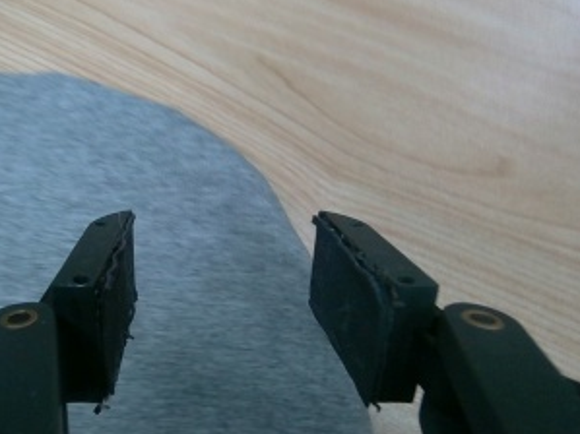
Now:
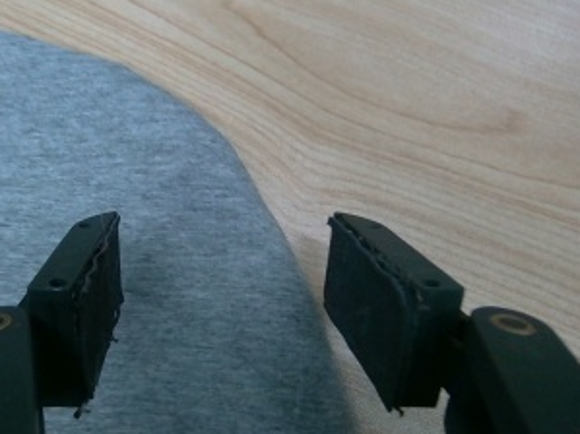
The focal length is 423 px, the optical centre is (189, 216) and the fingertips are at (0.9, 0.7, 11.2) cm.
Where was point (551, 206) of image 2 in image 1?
[536, 239]
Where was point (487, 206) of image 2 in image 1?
[482, 238]
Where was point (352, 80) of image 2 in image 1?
[367, 127]
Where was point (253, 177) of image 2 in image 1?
[284, 207]
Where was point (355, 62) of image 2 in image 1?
[370, 113]
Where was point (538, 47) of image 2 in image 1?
[524, 105]
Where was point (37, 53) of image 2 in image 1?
[103, 96]
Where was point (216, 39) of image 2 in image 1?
[252, 89]
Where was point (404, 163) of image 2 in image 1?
[411, 199]
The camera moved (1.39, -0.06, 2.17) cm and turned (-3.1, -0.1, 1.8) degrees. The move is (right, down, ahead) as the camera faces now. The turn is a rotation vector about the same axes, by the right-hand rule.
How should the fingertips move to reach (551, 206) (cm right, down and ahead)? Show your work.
In image 1: (536, 239)
Lens distortion: small
Corrected for the turn = (536, 239) rotated by (3.1, 0.1, -1.8) degrees = (537, 205)
Disparity in x = 537 - 551 = -14 px
Pixels from centre = 537 - 189 = 348 px
Depth = (focal length * move right - pixels from centre * move ahead) / disparity = (423 * 1.39 - 348 * 2.17) / (-14) = (587.97 - 755.16) / (-14) = -167.19 / (-14) = 11.9 cm
Right of the camera = (x - centre x) * depth / focal length = (551 - 189) * 11.9 / 423 = 10.2 cm
Down from the camera = (y - centre y) * depth / focal length = (206 - 216) * 11.9 / 423 = -0.3 cm
Offset = (right, down, depth) - fingertips = (10.2, -0.3, 11.9) - (0.9, 0.7, 11.2) = (9.3, -1.0, 0.7) cm
Between the fingers? no
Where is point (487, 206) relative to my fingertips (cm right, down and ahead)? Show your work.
In image 1: (482, 238)
Lens distortion: small
Corrected for the turn = (482, 238) rotated by (3.1, 0.1, -1.8) degrees = (483, 206)
Disparity in x = 483 - 487 = -4 px, too small to triangulate
Estimated depth: about 11.9 cm
Right of the camera = (x - centre x) * depth / focal length = (487 - 189) * 11.9 / 423 = 8.4 cm
Down from the camera = (y - centre y) * depth / focal length = (206 - 216) * 11.9 / 423 = -0.3 cm
Offset = (right, down, depth) - fingertips = (8.4, -0.3, 11.9) - (0.9, 0.7, 11.2) = (7.5, -1.0, 0.7) cm
Between the fingers? no
